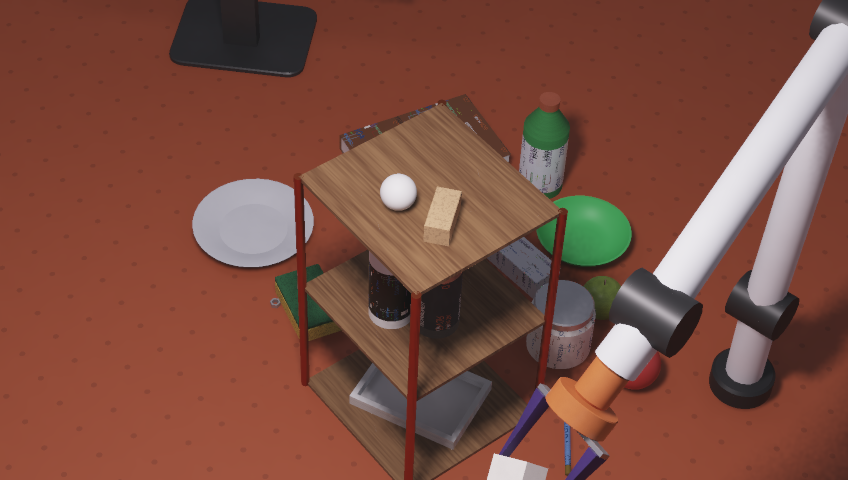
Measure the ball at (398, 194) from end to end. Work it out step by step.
Real size ≈ 4.1 cm
Edges: (398, 174), (398, 210)
Apparent size = 210 − 174 = 36 px
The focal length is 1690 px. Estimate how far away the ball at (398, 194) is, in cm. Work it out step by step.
Distance = focal length × real size / apparent size = 1690 × 4.1 / 36 = 192.5 cm
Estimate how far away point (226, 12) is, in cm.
269.0
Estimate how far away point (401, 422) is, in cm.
223.5
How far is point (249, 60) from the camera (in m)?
2.714
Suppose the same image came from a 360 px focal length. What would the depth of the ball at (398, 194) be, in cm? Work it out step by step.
Distance = focal length × real size / apparent size = 360 × 4.1 / 36 = 41.0 cm
